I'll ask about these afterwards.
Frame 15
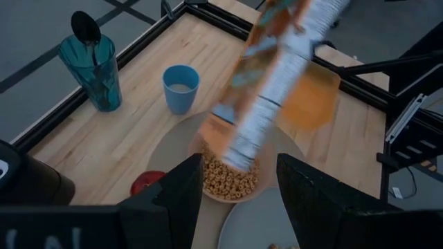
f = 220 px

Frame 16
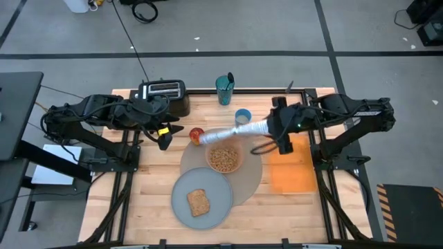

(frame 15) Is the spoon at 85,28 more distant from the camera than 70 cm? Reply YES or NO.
NO.

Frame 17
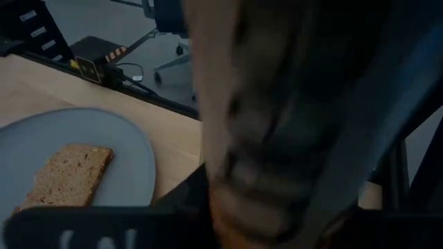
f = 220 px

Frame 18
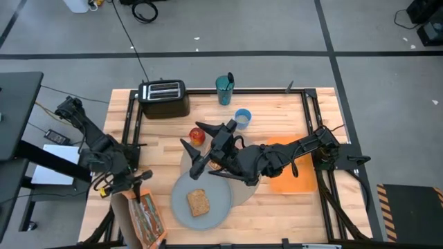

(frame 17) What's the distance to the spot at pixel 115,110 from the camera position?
Roughly 36.5 cm.

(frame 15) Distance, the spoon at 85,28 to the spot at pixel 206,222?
Roughly 41.3 cm.

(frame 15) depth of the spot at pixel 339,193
Roughly 6.7 cm.

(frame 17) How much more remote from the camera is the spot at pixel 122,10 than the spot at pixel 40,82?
Roughly 209.1 cm.

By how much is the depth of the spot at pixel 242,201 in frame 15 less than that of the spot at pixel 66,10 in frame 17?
204.8 cm.

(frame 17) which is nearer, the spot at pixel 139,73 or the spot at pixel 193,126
The spot at pixel 193,126.

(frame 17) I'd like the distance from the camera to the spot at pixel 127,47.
Roughly 199.4 cm.

